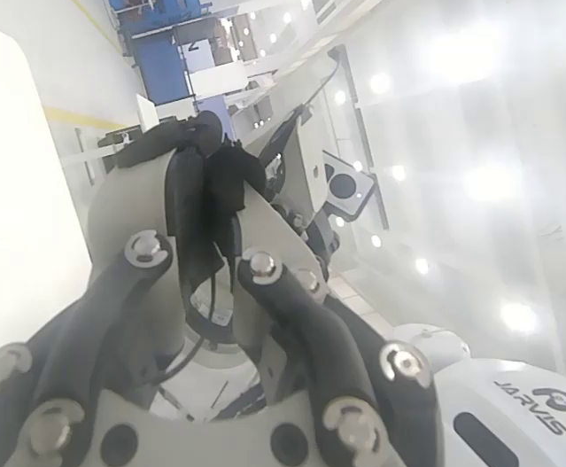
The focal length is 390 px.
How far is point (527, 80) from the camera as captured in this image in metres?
4.27

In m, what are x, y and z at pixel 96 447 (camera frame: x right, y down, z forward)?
(-0.029, 0.031, 0.062)

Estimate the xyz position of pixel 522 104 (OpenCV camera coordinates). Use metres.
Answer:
(2.409, -1.400, 4.405)

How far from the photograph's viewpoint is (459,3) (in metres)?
4.49

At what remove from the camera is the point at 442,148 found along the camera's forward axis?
210.52 inches

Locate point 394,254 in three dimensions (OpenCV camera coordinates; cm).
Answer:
(163.8, 22.8, 669.9)

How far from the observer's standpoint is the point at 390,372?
82 mm

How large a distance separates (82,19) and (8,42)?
3.83 metres

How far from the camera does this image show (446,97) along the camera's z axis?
505.1 cm

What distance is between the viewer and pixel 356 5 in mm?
5269

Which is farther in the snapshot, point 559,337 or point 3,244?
point 559,337

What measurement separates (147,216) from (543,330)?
19.594 feet

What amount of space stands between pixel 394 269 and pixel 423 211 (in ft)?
4.00

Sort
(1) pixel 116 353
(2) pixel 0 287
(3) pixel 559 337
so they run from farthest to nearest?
(3) pixel 559 337
(2) pixel 0 287
(1) pixel 116 353

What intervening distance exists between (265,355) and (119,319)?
0.03m

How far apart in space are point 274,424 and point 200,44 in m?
6.49

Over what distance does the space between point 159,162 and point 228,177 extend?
0.079 feet

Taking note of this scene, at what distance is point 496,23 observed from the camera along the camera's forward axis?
4262 mm

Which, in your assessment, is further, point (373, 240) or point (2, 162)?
point (373, 240)

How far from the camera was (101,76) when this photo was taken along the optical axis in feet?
12.42

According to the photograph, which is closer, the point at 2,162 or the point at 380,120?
the point at 2,162

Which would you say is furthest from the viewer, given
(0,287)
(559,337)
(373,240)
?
(373,240)

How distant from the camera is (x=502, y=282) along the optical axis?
5.44m
